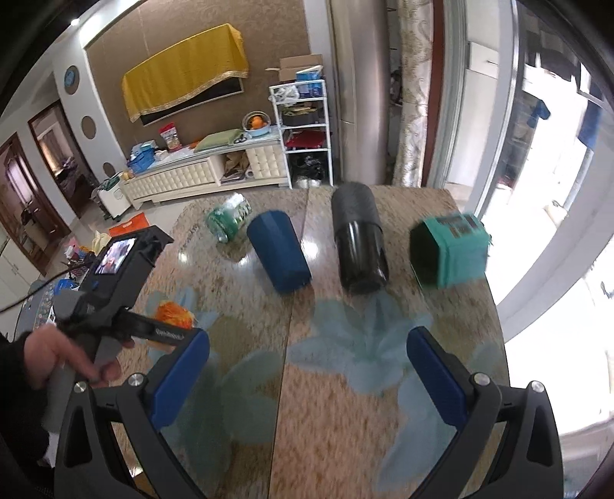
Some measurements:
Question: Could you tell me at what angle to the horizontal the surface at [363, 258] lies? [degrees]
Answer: 14

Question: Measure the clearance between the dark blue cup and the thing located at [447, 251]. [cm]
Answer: 14.9

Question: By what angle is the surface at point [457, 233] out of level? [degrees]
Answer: 1

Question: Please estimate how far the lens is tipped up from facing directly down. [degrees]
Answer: 41

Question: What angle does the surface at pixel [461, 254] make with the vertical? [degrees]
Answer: 32

